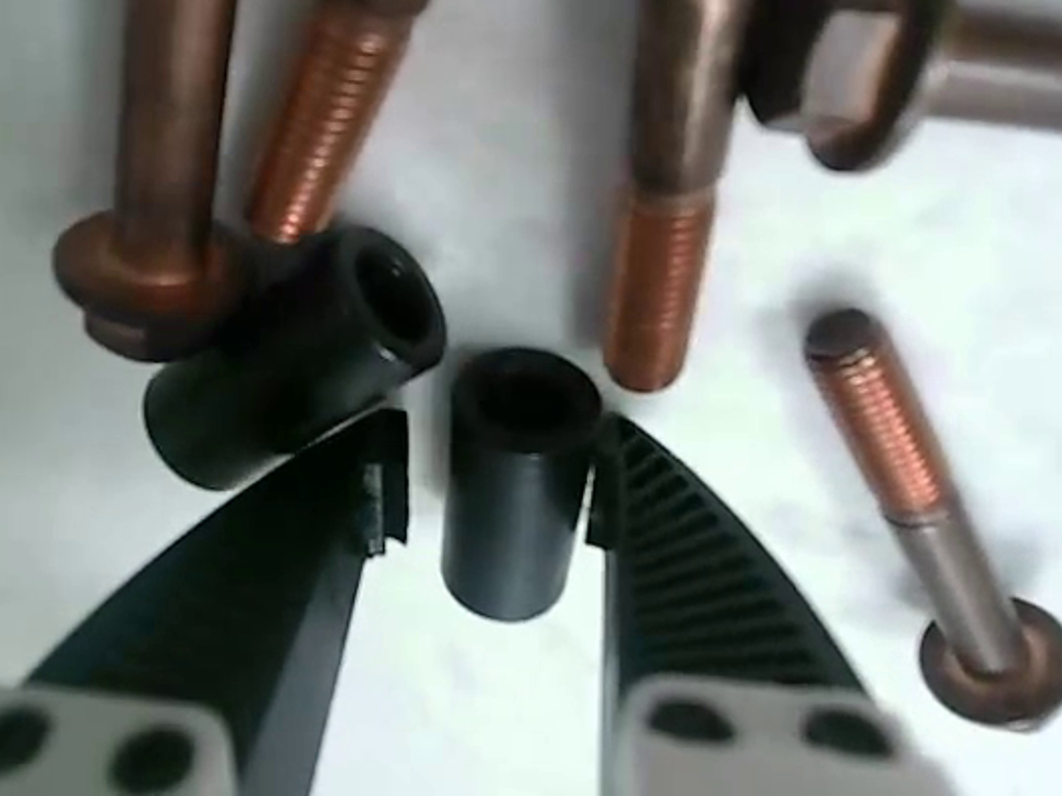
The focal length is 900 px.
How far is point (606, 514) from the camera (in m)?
0.110
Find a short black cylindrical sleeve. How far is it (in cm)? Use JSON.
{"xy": [521, 476], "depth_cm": 11.0}
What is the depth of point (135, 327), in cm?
9.3
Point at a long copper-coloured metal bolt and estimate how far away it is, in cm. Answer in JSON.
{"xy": [177, 57], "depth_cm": 8.0}
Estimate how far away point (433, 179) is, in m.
0.097
